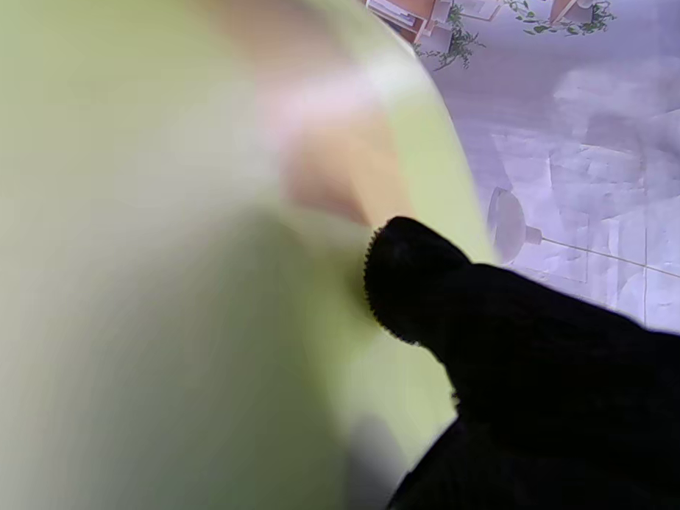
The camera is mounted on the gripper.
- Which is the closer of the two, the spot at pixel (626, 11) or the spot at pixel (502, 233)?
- The spot at pixel (502, 233), I think.
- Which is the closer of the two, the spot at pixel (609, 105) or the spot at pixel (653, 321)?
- The spot at pixel (653, 321), I think.
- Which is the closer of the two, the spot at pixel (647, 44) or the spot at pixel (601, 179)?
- The spot at pixel (601, 179), I think.
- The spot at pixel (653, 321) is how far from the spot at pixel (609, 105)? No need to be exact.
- My estimate is 427 mm.
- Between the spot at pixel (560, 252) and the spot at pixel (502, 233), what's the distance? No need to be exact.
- roughly 101 mm
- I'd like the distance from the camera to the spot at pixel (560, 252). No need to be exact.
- Estimated at 665 mm.
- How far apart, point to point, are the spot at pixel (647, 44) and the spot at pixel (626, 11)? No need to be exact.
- Straight line: 103 mm.
